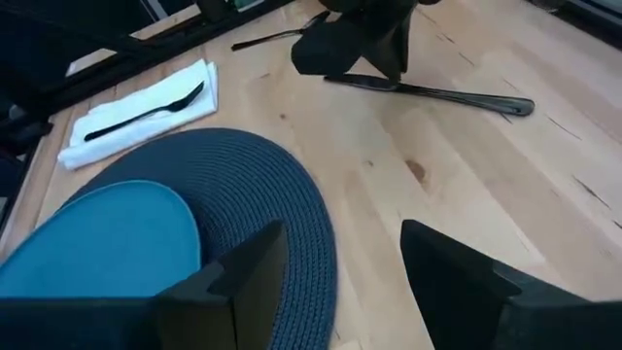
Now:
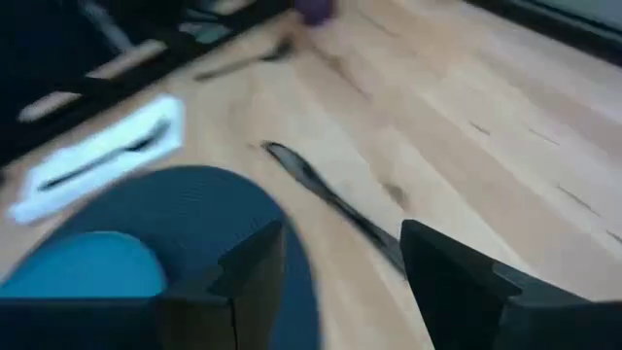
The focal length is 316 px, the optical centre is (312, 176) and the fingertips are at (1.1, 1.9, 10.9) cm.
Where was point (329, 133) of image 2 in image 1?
[358, 111]
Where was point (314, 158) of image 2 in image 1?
[341, 134]
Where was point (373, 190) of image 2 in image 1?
[395, 165]
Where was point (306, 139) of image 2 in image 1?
[335, 114]
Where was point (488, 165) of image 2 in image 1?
[508, 152]
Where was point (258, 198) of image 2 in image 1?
[287, 166]
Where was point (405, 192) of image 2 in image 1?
[425, 171]
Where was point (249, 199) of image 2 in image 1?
[280, 166]
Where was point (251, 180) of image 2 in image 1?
[282, 147]
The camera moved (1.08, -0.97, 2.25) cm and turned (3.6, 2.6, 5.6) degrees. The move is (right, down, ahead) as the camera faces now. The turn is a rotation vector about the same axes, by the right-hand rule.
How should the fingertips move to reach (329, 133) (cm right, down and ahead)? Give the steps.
In image 1: (358, 111)
Lens distortion: small
Corrected for the turn = (358, 111) rotated by (-3.6, -2.6, -5.6) degrees = (338, 128)
Parallax in x = 338 - 329 = 9 px, too small to triangulate
Depth by eye ≈ 33.3 cm
Right of the camera = (x - centre x) × depth / focal length = (329 - 312) × 33.3 / 316 = 1.8 cm
Down from the camera = (y - centre y) × depth / focal length = (133 - 176) × 33.3 / 316 = -4.5 cm
Offset = (right, down, depth) - fingertips = (1.8, -4.5, 33.3) - (1.1, 1.9, 10.9) = (0.7, -6.4, 22.4) cm
Between the fingers? no
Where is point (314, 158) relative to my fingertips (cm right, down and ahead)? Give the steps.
In image 1: (341, 134)
Lens distortion: small
Corrected for the turn = (341, 134) rotated by (-3.6, -2.6, -5.6) degrees = (323, 152)
Parallax in x = 323 - 314 = 9 px, too small to triangulate
Depth by eye ≈ 31.8 cm
Right of the camera = (x - centre x) × depth / focal length = (314 - 312) × 31.8 / 316 = 0.2 cm
Down from the camera = (y - centre y) × depth / focal length = (158 - 176) × 31.8 / 316 = -1.8 cm
Offset = (right, down, depth) - fingertips = (0.2, -1.8, 31.8) - (1.1, 1.9, 10.9) = (-0.9, -3.7, 20.9) cm
Between the fingers? no
